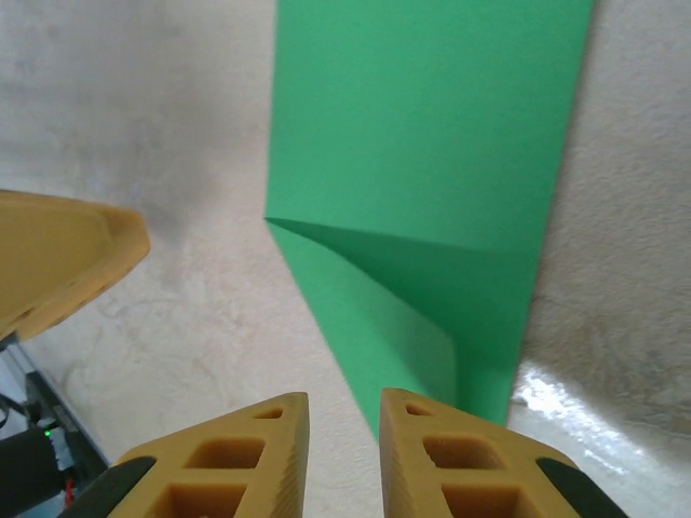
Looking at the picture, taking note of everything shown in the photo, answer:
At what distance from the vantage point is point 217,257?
0.616 ft

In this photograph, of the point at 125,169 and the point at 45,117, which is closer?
the point at 125,169

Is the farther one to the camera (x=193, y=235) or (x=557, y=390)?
(x=193, y=235)

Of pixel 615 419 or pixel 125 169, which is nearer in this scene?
pixel 615 419

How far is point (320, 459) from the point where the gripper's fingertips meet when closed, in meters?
0.08

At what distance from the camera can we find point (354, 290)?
0.14 meters

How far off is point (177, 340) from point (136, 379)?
71 mm

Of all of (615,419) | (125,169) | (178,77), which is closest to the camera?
(615,419)

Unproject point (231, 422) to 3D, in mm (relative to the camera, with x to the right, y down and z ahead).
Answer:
(-20, 30, 75)

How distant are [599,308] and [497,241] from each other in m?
0.03

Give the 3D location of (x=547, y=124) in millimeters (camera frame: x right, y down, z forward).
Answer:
(46, -29, 94)

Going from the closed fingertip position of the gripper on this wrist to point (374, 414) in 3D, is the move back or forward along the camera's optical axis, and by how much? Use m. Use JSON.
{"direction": "forward", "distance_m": 0.048}

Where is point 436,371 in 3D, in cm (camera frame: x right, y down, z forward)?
(2.7, 3.3, 12.3)

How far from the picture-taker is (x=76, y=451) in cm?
35.6

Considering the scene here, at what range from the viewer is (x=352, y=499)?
15.5 cm

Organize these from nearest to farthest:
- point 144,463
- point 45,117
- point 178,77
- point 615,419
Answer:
point 144,463
point 615,419
point 178,77
point 45,117

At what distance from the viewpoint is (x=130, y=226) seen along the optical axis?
0.16 metres

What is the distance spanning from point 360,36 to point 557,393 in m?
0.11

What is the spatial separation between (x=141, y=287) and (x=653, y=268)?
0.24m

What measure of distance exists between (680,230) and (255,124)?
132mm

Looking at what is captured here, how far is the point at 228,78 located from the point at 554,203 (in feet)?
0.42

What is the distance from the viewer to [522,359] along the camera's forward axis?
106 millimetres

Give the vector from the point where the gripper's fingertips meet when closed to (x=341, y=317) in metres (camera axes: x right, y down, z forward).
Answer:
(-0.001, -0.013, 0.050)

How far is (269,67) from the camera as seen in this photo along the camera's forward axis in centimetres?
14.8

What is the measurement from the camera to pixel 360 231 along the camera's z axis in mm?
134

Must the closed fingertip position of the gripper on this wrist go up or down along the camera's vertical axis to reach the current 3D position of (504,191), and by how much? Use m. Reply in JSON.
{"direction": "up", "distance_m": 0.050}

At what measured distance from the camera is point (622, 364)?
3.62 inches
